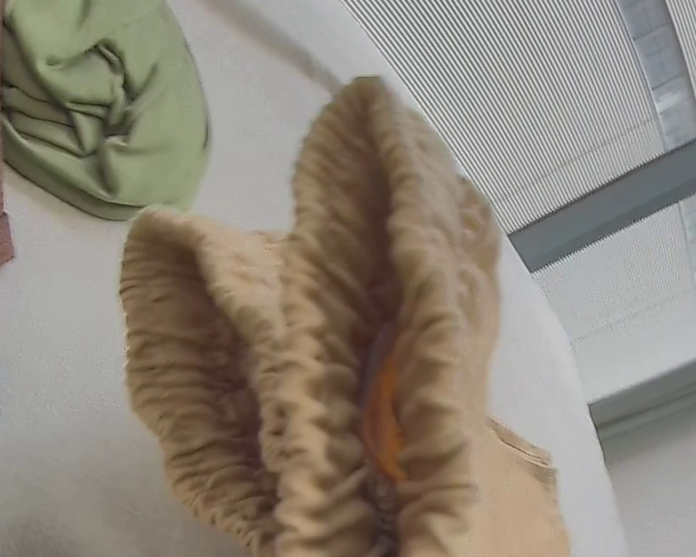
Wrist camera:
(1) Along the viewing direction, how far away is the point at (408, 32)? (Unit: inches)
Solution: Close to 41.6 in.
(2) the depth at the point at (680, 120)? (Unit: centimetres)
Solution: Maybe 118.1 cm.
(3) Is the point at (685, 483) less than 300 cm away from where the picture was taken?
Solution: yes
